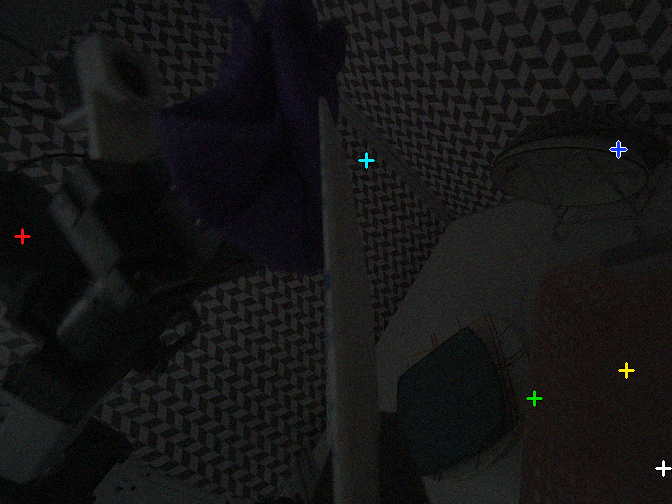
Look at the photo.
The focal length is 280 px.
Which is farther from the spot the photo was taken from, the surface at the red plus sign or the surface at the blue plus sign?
surface at the blue plus sign

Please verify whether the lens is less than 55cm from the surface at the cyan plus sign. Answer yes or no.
No

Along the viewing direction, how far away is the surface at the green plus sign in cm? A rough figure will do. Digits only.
25

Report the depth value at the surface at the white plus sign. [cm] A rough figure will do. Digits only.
21

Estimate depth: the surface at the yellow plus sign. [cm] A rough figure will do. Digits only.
26

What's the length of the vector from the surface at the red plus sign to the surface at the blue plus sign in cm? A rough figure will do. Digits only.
51

